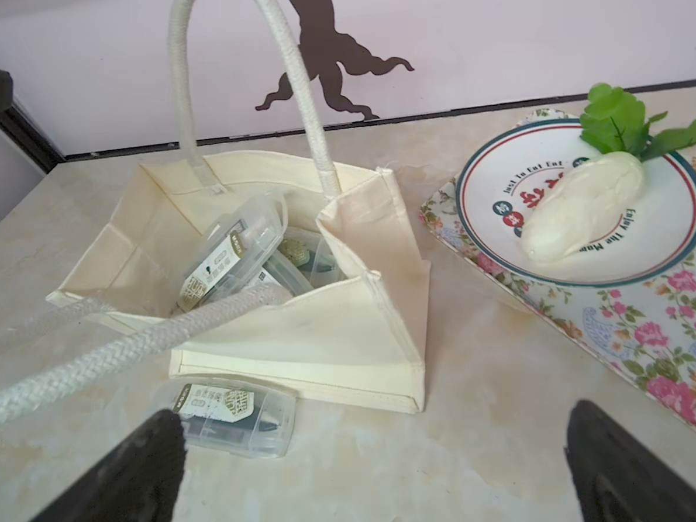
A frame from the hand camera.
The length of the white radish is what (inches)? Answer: Around 4.9 inches
